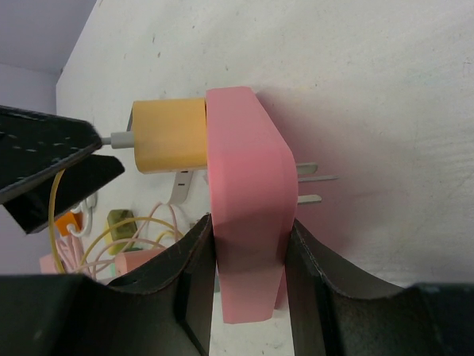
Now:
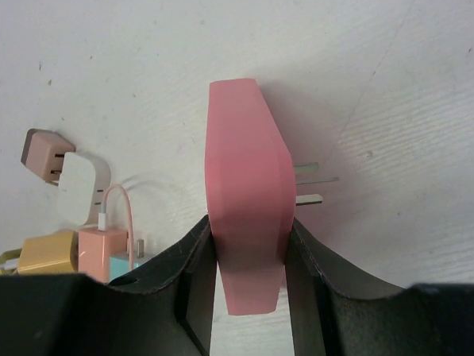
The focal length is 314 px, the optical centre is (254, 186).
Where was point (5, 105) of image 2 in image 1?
[127, 77]
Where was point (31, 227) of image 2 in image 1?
[134, 195]
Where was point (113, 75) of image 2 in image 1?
[209, 45]
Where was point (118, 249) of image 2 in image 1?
hidden
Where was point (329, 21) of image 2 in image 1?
out of view
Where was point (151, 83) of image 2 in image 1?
[244, 55]
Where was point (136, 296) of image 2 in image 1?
on the gripper
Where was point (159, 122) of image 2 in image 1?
hidden
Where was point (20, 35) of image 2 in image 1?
[142, 9]
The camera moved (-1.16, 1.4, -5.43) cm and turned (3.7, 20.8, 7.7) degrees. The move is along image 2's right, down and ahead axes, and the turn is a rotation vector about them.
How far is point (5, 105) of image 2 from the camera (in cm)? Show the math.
Same point in image 1: (127, 77)
Lens distortion: small
With the camera's turn undone = (127, 77) rotated by (-3.7, -20.8, -7.7) degrees = (-49, 105)
Shift in x = -49 - 5 = -54 px
Pixels from centre = -49 - 254 = -303 px
Depth = (focal length × move right - pixels from centre × move ahead) / shift = (314 × (-1.16) - (-303) × (-5.43)) / (-54) = (-364.24 - 1645.29) / (-54) = -2009.53 / (-54) = 37.2 cm
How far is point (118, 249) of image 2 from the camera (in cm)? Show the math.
Same point in image 1: hidden, so can't triangulate
Estimated depth ≈ 27.6 cm
